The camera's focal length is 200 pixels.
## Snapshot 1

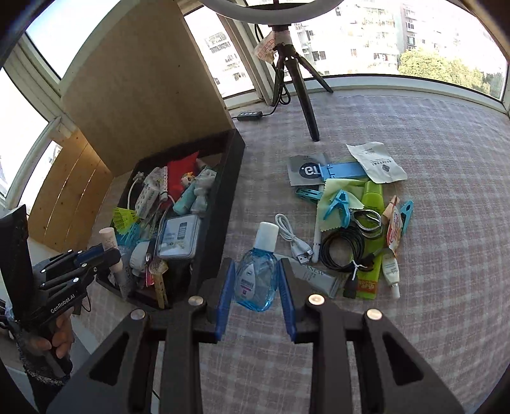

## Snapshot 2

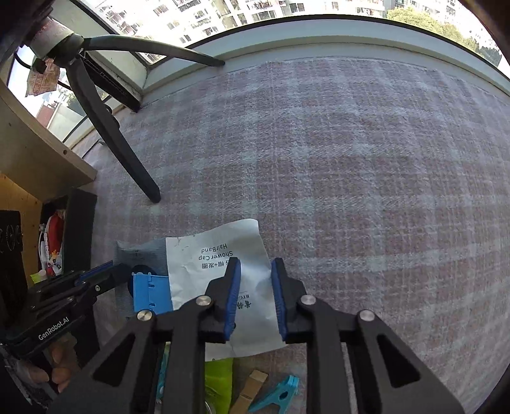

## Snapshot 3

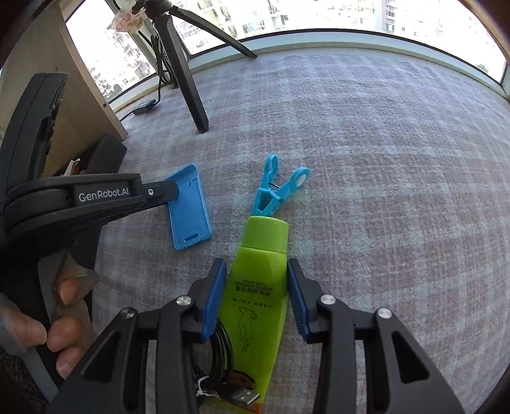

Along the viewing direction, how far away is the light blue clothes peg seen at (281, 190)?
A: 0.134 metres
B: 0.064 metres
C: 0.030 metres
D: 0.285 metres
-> A
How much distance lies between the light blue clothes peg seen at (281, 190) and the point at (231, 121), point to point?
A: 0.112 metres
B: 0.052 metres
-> A
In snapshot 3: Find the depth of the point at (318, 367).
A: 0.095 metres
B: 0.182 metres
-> A
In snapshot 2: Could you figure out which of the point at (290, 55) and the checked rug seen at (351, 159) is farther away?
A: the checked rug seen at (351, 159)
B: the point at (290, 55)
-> B
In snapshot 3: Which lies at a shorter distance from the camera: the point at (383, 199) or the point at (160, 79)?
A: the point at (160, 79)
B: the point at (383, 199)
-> B
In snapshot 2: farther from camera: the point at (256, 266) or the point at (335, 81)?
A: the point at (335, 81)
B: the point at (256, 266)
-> A
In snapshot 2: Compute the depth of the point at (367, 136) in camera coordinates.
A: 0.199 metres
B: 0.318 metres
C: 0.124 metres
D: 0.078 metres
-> C
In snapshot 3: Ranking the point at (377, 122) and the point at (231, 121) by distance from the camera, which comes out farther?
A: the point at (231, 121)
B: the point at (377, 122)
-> A
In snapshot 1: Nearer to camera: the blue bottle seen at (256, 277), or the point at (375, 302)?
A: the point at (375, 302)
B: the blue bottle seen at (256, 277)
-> B
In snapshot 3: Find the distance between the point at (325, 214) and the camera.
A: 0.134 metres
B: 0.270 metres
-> A
